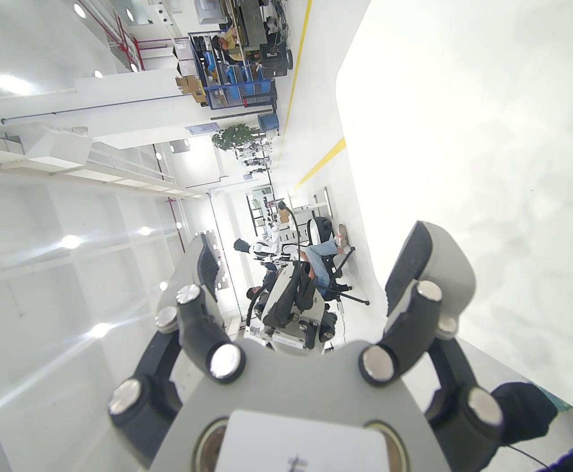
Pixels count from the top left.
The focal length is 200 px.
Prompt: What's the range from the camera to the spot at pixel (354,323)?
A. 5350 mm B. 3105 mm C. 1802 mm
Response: B

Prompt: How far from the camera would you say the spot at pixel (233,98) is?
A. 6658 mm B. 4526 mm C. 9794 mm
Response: B

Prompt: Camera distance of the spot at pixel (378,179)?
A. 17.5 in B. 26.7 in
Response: A

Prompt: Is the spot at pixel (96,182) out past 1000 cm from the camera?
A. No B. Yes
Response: A

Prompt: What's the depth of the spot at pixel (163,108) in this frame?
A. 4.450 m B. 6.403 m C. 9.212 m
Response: A

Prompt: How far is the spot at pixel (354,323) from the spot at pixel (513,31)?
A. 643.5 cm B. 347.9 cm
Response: B

